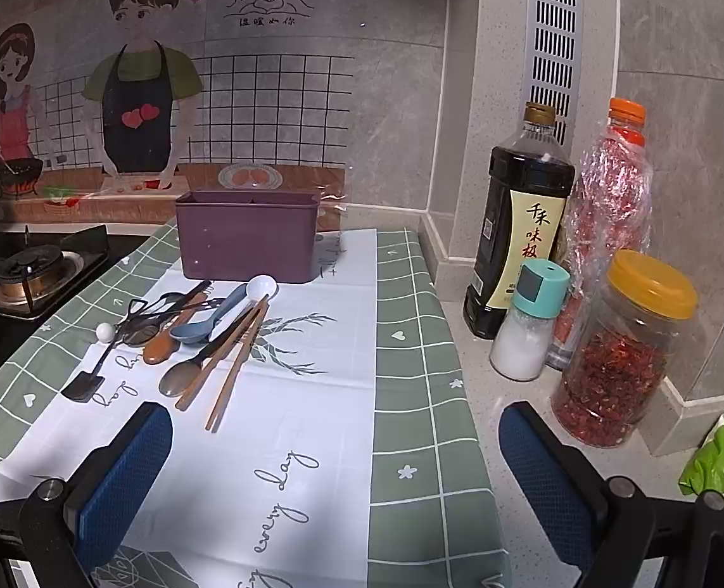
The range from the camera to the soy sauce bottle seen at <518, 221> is 37.1 centimetres.
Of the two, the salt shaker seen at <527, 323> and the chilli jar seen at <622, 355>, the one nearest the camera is the chilli jar.
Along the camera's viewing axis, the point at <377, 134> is 61.0 centimetres out.
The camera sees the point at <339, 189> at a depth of 65.8 centimetres.
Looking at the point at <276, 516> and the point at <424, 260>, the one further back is the point at <424, 260>.
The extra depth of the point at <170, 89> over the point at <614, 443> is 27.2 centimetres.
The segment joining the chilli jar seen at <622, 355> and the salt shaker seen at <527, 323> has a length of 10.6 centimetres.
